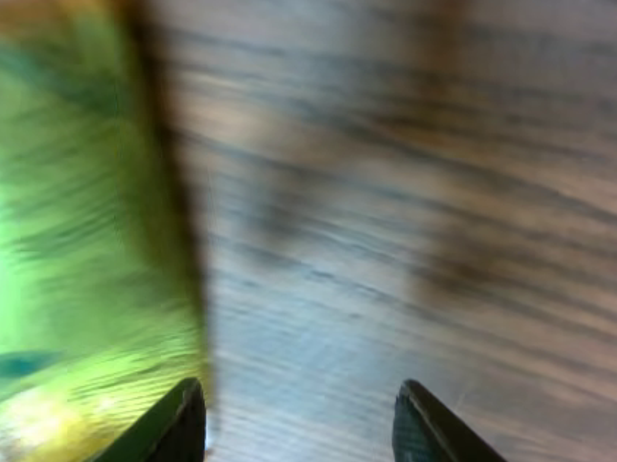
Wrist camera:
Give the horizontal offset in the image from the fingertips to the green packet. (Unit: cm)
5.9 left
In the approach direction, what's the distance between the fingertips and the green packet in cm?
1.2
